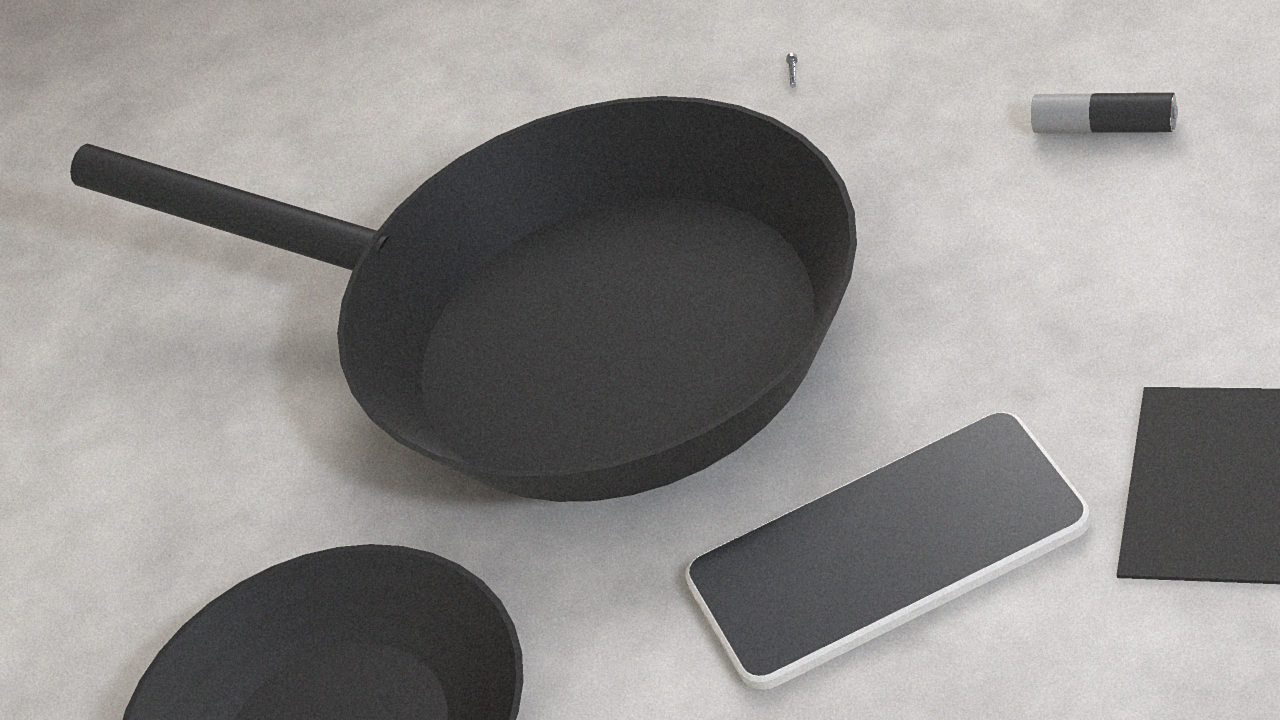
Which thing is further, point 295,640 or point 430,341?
point 430,341

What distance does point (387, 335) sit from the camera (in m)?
1.152

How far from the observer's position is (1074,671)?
0.957 m

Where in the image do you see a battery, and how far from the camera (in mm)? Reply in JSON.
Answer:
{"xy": [1104, 112], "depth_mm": 1151}

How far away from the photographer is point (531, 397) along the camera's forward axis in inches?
44.44

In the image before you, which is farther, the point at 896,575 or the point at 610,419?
the point at 610,419

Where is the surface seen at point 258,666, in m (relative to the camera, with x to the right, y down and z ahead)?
(-0.161, 0.129, 1.052)

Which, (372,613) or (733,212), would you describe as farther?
(733,212)

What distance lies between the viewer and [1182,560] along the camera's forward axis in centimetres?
97.8

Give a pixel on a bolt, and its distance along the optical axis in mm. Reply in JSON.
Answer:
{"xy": [792, 62], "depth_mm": 1250}

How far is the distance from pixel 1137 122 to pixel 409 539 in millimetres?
384

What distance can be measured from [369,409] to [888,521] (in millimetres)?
235

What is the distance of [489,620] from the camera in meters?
1.019

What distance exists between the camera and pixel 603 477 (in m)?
1.043

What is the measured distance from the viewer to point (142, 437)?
1.180m

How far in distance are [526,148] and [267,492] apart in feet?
0.689

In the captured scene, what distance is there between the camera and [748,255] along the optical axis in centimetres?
115.9

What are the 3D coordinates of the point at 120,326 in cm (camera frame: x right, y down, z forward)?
(-25.9, -1.7, 124.1)

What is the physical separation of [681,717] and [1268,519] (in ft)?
0.802
